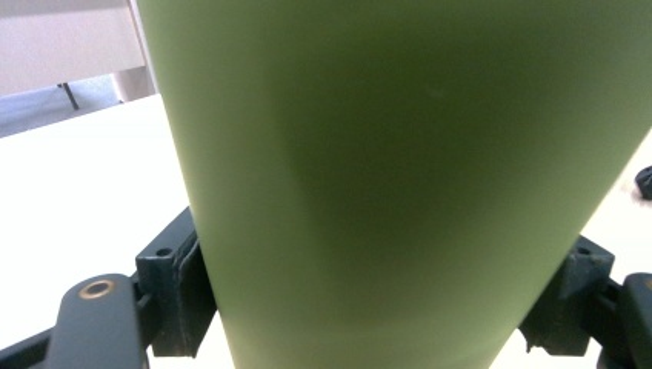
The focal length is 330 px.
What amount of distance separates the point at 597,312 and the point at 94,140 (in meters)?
0.364

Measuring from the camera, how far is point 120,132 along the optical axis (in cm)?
31.6

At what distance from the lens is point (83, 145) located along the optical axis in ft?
0.975

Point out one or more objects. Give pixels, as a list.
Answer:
- green wall [400, 168]

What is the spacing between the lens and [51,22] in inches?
46.06

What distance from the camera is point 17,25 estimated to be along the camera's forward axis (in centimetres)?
111.7

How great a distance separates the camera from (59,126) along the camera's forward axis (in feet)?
1.058

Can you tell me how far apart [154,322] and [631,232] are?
297mm

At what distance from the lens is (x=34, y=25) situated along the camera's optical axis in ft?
3.752

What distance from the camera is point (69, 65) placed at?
1264 mm

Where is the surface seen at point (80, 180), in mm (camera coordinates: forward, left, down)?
(254, 188, -3)

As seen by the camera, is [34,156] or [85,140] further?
[85,140]

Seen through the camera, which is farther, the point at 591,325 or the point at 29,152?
the point at 29,152

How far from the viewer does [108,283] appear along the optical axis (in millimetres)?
65

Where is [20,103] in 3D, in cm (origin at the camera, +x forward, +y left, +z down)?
(181.7, 167.4, -44.5)

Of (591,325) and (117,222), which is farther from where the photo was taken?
(117,222)

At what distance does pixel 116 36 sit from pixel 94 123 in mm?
1290

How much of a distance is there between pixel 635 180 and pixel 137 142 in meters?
0.414
